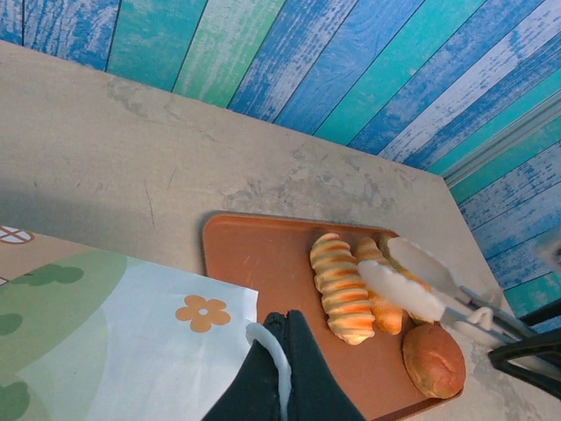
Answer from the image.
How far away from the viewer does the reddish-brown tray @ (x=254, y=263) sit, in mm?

Its depth is about 424 millimetres.

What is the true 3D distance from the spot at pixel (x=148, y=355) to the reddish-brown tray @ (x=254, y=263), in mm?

I'd say 243 millimetres.

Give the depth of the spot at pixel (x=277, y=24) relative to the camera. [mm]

It's 486 millimetres away.

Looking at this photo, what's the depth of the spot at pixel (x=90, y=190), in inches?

Estimated at 14.3 inches.

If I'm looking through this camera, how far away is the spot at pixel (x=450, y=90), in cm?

66.9 centimetres from the camera.

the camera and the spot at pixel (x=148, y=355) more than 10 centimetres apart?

Yes

